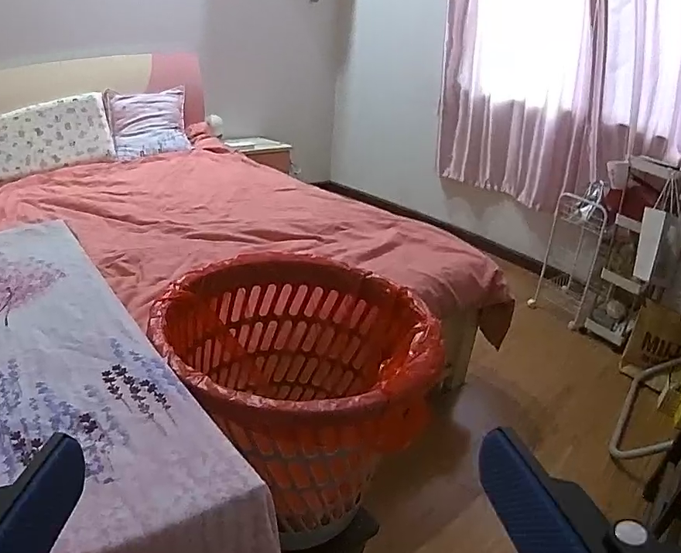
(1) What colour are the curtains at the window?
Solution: The curtains are pink.
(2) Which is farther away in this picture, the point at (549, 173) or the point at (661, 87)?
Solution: the point at (549, 173)
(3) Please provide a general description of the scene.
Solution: The photograph shows a bedroom with a bed, a bedside table and a curtained window. A slatted basket lined with a thin plastic bag stands in the foreground, beside a surface draped with a floral cloth. Wheeled racks and assorted belongings are gathered on the wooden floor at the right.
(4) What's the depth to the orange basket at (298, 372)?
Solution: about 0.62 metres
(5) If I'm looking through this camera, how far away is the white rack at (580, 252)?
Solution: about 2.27 metres
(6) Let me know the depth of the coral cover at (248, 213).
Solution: about 1.54 metres
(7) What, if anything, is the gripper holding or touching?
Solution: Nothing; the gripper is empty.
